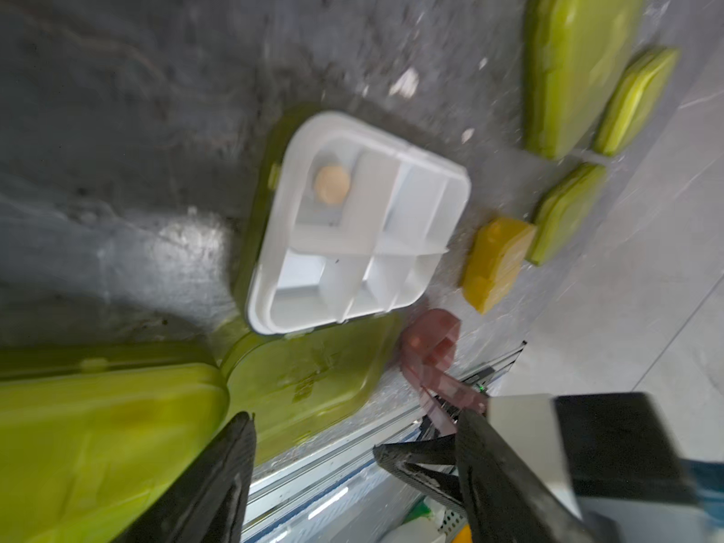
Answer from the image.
how far away is the spot at pixel 450,297 from the camera in this shot
Answer in meters. Number only. Answer: 0.227
in the picture how much farther away the spot at pixel 526,380 is than the spot at pixel 443,140
Answer in meters. Number only. Answer: 0.545
What is the depth value of the spot at pixel 538,231? Answer in meters. Number only. Answer: 0.264
what depth is the spot at pixel 516,85 at
Answer in meters. Number only. Answer: 0.146
